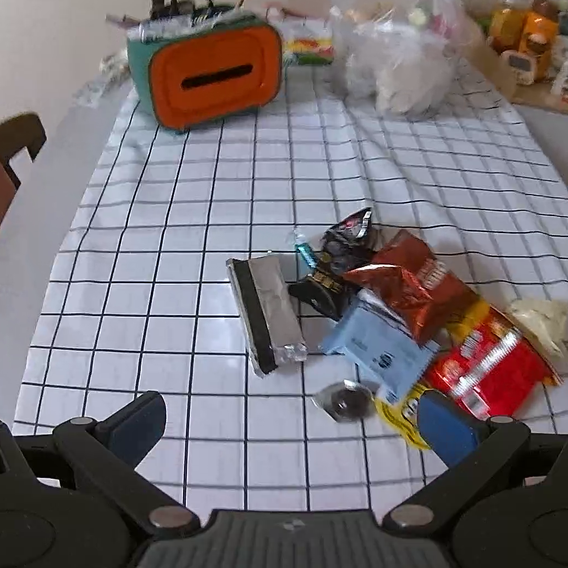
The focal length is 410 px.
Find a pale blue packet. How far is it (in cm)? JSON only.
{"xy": [368, 334], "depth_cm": 34.6}
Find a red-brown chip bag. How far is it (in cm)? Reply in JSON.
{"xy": [404, 274], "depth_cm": 32.9}
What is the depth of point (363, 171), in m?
0.494
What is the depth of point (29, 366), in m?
0.332
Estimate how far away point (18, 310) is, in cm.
36.6
